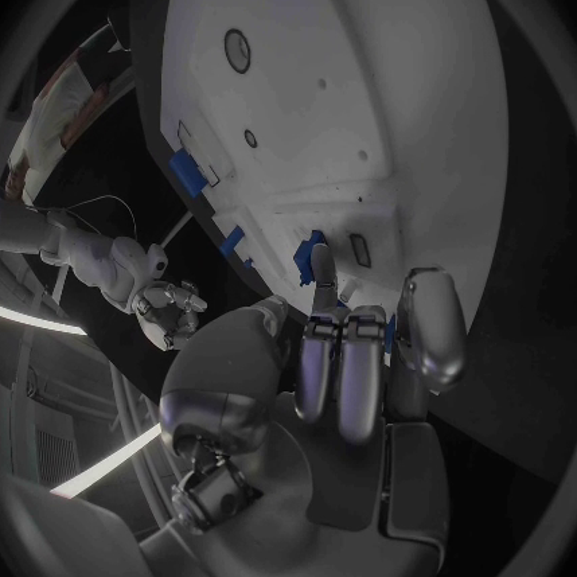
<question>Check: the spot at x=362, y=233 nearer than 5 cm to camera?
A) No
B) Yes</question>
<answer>A)</answer>
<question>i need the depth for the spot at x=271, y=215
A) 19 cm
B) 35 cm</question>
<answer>A)</answer>
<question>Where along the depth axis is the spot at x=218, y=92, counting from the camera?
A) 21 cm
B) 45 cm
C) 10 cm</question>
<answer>C)</answer>
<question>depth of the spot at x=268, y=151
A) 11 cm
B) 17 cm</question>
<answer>A)</answer>
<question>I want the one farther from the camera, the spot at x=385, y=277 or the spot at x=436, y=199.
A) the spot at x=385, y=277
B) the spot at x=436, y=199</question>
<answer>A)</answer>
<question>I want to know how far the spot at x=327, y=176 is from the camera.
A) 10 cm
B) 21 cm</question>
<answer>A)</answer>
